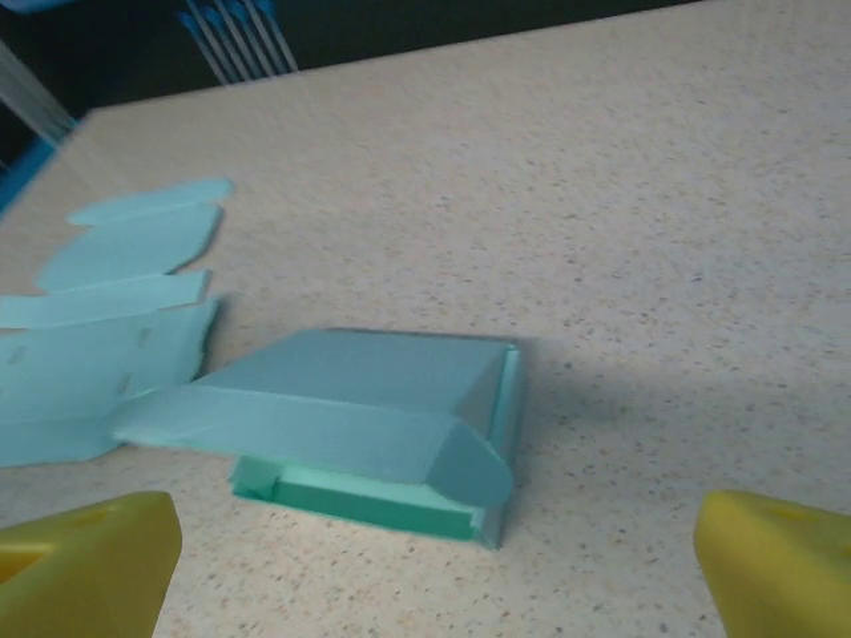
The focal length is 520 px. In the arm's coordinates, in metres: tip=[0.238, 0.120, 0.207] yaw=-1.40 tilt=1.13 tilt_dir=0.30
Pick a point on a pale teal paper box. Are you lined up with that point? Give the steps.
Pale teal paper box: at (376, 428)
Spot straight below the gripper: below the image
Error right in the image ≈ -0.046 m
Error up in the image ≈ 0.063 m
Image right, in the arm's axes = (cos(yaw), sin(yaw)) = (cos(-1.40), sin(-1.40)) = (0.170, -0.985)
Image up, in the arm's axes = (-sin(yaw), cos(yaw)) = (0.985, 0.170)
Move = error right × image right + error up × image up = -0.046 × (0.170, -0.985) + 0.063 × (0.985, 0.170) = (0.054, 0.056) m
Target = tip + move = (0.238, 0.120) + (0.054, 0.056) = (0.292, 0.176) m
Length of the move = √(0.054² + 0.056²) = 0.078 m
Lined up (within 0.02 m)? 0.078 ≥ 0.02, so no
